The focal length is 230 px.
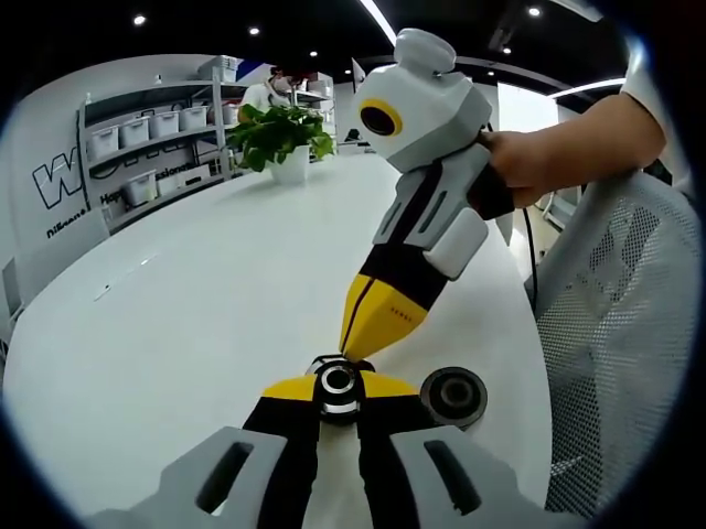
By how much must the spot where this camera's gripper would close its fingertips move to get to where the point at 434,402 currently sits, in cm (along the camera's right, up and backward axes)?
(4.3, -1.4, 1.0)

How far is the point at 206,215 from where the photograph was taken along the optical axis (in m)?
0.523

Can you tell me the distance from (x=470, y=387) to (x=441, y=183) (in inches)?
4.56

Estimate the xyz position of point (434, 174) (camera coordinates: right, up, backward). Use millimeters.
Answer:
(52, 57, -127)

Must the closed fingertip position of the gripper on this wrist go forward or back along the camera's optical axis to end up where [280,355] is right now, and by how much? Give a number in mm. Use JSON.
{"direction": "forward", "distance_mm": 46}

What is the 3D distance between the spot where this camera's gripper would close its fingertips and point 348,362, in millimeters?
20

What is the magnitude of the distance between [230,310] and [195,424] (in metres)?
0.121

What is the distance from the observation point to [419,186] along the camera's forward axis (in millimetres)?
138

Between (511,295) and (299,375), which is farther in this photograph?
(511,295)

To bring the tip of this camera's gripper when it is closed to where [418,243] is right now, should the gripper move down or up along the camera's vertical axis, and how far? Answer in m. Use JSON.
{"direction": "up", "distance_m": 0.071}

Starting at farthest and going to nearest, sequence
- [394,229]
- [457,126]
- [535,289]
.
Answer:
[535,289] → [394,229] → [457,126]

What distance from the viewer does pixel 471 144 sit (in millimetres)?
100

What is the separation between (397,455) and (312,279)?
0.688 feet

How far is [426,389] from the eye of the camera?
11.4 centimetres

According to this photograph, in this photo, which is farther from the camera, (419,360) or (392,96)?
(419,360)

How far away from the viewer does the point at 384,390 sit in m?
0.086

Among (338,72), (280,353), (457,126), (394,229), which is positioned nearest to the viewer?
(457,126)

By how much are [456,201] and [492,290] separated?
0.530 ft

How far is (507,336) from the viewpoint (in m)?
0.157

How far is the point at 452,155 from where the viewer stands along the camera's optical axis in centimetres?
11.1

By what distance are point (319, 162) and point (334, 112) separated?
3827mm

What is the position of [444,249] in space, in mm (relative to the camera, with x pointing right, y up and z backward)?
(42, 9, -97)

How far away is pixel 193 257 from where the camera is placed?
313 millimetres

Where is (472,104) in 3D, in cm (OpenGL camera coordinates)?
(6.7, 8.9, -8.9)

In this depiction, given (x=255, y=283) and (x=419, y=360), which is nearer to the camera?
(x=419, y=360)

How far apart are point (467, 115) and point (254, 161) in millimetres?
736

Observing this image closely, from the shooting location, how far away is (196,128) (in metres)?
1.606
